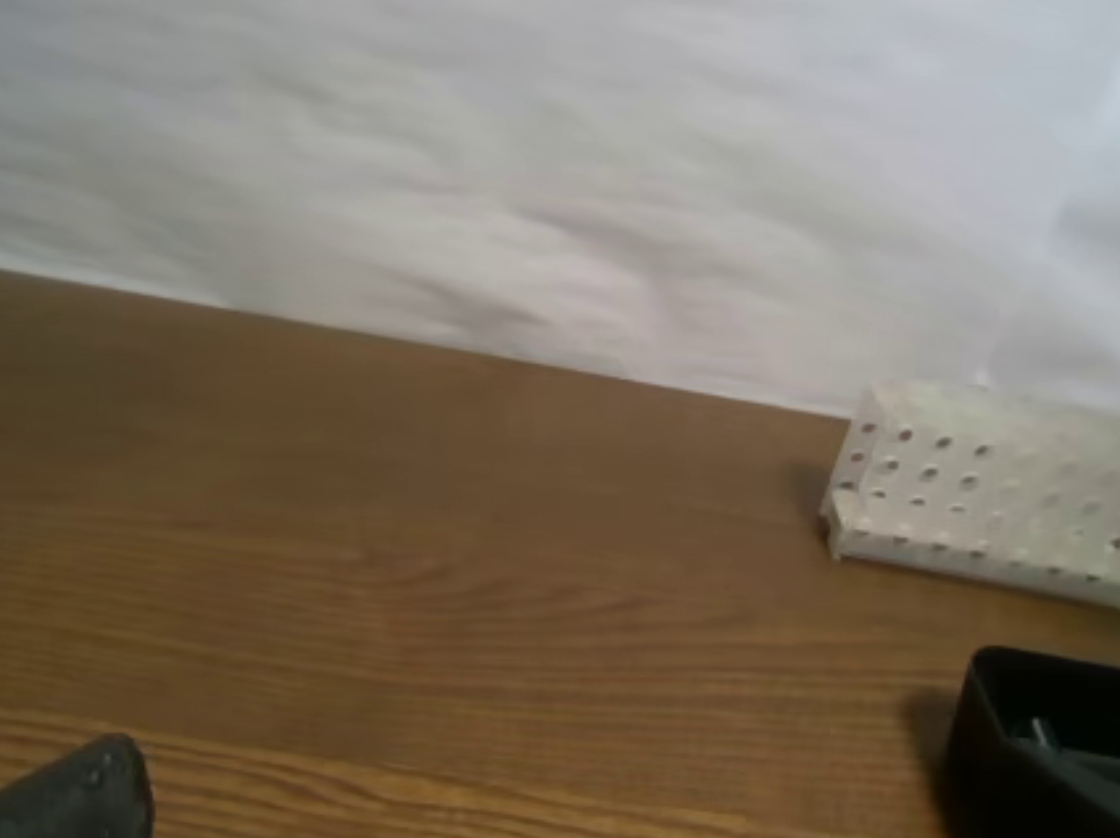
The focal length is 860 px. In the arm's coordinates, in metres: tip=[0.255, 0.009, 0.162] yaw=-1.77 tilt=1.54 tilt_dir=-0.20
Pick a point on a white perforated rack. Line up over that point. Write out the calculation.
White perforated rack: pixel (1029, 494)
Going straight down, the gripper lands: below the picture
Offset right in the picture ≈ 0.254 m
Offset up in the picture ≈ 0.349 m
Picture right, in the arm's axes = (cos(yaw), sin(yaw)) = (cos(-1.77), sin(-1.77)) = (-0.198, -0.980)
Picture up, in the arm's axes = (-sin(yaw), cos(yaw)) = (0.980, -0.198)
Move = offset right × picture right + offset up × picture up = 0.254 × (-0.198, -0.980) + 0.349 × (0.980, -0.198) = (0.292, -0.318) m
Target = tip + move = (0.255, 0.009) + (0.292, -0.318) = (0.547, -0.309) m
Distance to move = √(0.292² + (-0.318)²) = 0.432 m
Lined up already (within 0.02 m)? 0.432 ≥ 0.02, so no
